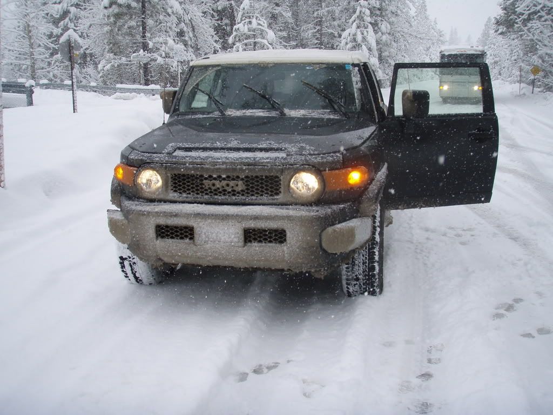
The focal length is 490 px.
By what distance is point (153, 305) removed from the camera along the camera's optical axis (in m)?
3.65

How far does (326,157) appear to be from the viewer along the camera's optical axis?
3066mm

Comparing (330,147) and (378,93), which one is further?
(378,93)

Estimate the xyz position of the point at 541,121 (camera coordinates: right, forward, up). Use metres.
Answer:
(9.91, 18.23, 3.22)

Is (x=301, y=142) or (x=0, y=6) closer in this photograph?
(x=301, y=142)

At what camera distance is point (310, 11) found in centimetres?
3566

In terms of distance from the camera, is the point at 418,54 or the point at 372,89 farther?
the point at 418,54

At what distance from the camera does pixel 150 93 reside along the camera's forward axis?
72.7ft

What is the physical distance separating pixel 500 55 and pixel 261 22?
40178mm

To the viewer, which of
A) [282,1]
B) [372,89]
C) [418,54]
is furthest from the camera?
[418,54]

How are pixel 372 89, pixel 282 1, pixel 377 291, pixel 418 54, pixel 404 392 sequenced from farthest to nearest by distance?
pixel 418 54 → pixel 282 1 → pixel 372 89 → pixel 377 291 → pixel 404 392

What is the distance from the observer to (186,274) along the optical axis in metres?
4.30

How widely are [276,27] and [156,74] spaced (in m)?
9.14

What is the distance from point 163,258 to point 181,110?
1.64 meters

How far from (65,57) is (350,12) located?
24.2 metres

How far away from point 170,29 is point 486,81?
25774 millimetres

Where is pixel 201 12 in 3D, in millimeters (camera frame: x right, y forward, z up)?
(-4644, 30109, 12036)

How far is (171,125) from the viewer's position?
3973mm

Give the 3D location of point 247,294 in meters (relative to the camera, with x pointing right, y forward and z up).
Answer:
(-0.23, 3.85, -0.69)

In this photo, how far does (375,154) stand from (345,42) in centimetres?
2601

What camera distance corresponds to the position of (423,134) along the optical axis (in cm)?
409

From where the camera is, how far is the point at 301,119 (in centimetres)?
373

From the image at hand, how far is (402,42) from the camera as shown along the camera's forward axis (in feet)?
107
